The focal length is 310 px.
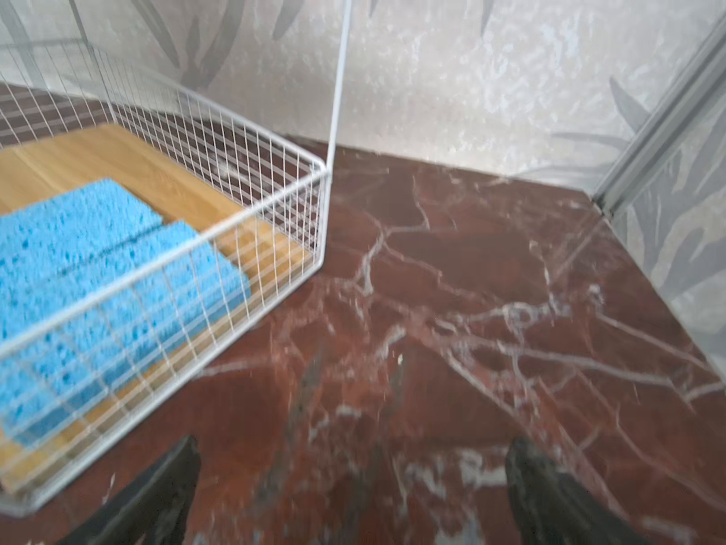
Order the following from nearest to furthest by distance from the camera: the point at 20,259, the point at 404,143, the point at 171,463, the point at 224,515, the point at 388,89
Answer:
the point at 171,463 < the point at 224,515 < the point at 20,259 < the point at 388,89 < the point at 404,143

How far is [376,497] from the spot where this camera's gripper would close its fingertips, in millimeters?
82

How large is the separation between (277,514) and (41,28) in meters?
0.582

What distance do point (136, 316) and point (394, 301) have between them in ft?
0.549

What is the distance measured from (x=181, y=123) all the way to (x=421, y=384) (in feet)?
1.333

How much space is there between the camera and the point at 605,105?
390 mm

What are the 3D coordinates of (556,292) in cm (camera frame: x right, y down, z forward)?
(17.0, 1.6, 27.9)

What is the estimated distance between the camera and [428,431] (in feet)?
0.589

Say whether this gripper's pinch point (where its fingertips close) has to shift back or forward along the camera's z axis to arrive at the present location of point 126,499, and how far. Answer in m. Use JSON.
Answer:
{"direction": "back", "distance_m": 0.028}

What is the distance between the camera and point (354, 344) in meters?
0.209

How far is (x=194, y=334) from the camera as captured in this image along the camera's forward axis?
17.6cm

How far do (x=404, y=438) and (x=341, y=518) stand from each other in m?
0.049

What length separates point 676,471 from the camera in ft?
0.623

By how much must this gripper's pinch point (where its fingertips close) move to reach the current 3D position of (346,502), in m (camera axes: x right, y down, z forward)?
(-0.003, 0.055, 0.056)

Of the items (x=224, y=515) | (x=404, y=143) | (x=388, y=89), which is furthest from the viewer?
(x=404, y=143)

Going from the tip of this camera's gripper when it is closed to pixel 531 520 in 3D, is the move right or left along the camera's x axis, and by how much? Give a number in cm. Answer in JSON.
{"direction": "right", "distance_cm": 5.0}

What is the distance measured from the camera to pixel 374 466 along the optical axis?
0.533 feet

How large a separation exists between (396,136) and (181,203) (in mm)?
293

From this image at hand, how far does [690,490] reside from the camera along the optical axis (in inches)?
7.26

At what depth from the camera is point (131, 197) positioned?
0.749 feet

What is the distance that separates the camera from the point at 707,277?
0.334m

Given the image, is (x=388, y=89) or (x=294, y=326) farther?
(x=388, y=89)

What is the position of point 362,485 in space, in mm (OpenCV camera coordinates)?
(-1, 102, 156)

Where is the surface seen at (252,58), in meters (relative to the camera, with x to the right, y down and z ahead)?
(-0.139, -0.251, 0.380)

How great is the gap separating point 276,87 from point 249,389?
1.211 ft

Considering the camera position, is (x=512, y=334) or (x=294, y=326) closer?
(x=294, y=326)

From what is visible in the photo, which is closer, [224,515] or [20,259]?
[224,515]
